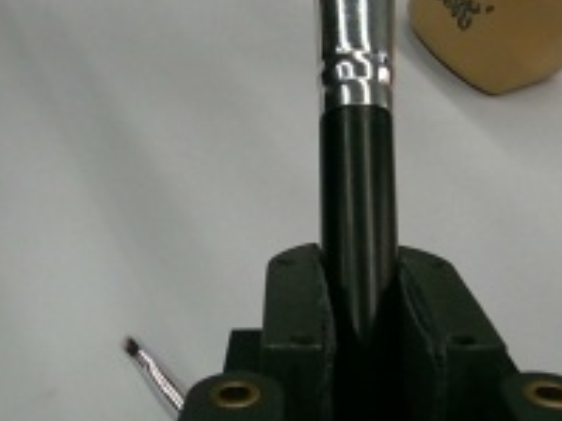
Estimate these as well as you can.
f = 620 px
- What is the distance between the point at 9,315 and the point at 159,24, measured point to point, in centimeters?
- Just about 16.2 centimeters.
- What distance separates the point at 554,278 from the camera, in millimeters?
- The depth is 223 millimeters.
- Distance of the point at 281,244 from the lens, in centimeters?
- It's roughly 21.8 centimeters from the lens.
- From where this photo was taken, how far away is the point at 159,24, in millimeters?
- Roughly 295 millimeters from the viewpoint.
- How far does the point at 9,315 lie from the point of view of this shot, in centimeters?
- Approximately 18.8 centimeters.
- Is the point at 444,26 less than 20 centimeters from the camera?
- Nope
